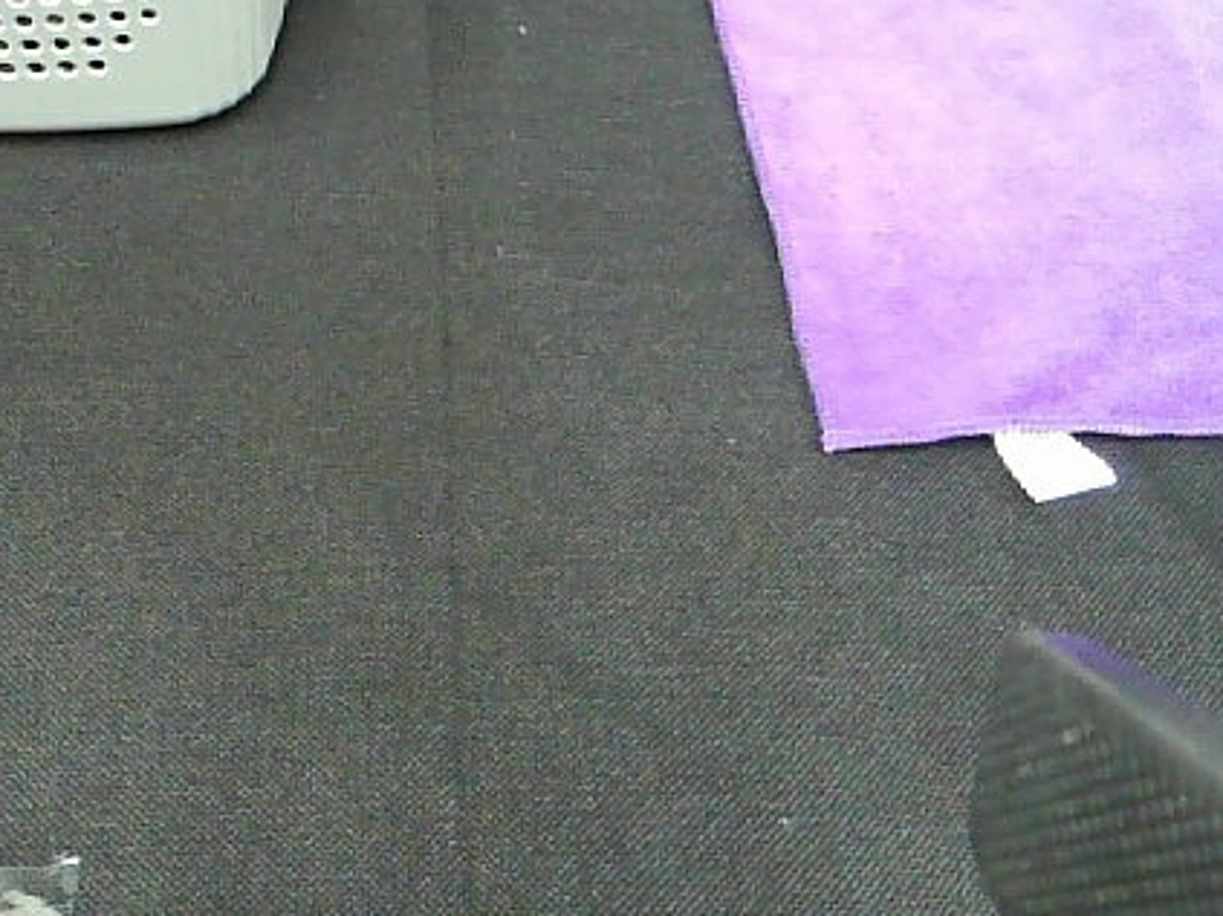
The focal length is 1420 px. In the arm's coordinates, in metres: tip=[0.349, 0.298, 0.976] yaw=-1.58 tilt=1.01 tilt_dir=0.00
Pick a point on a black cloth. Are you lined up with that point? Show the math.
Black cloth: pixel (305, 504)
Where the gripper would land, going straight down: below the picture
Error right in the picture ≈ -0.028 m
Error up in the picture ≈ 0.159 m
Picture right, in the arm's axes = (cos(yaw), sin(yaw)) = (cos(-1.58), sin(-1.58)) = (-0.009, -1.000)
Picture up, in the arm's axes = (-sin(yaw), cos(yaw)) = (1.000, -0.009)
Move = error right × picture right + error up × picture up = -0.028 × (-0.009, -1.000) + 0.159 × (1.000, -0.009) = (0.159, 0.027) m
New position = tip + move = (0.349, 0.298) + (0.159, 0.027) = (0.508, 0.325) m
Length of the move = √(0.159² + 0.027²) = 0.161 m
Lined up (within 0.02 m)? 0.161 ≥ 0.02, so no
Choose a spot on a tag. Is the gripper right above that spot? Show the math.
Tag: pixel (1050, 460)
Where the gripper would land, going straight down: below the picture
Error right in the picture ≈ 0.181 m
Error up in the picture ≈ 0.178 m
Picture right, in the arm's axes = (cos(yaw), sin(yaw)) = (cos(-1.58), sin(-1.58)) = (-0.009, -1.000)
Picture up, in the arm's axes = (-sin(yaw), cos(yaw)) = (1.000, -0.009)
Move = error right × picture right + error up × picture up = 0.181 × (-0.009, -1.000) + 0.178 × (1.000, -0.009) = (0.176, -0.183) m
New position = tip + move = (0.349, 0.298) + (0.176, -0.183) = (0.525, 0.115) m
Length of the move = √(0.176² + (-0.183)²) = 0.254 m
Lined up (within 0.02 m)? 0.254 ≥ 0.02, so no
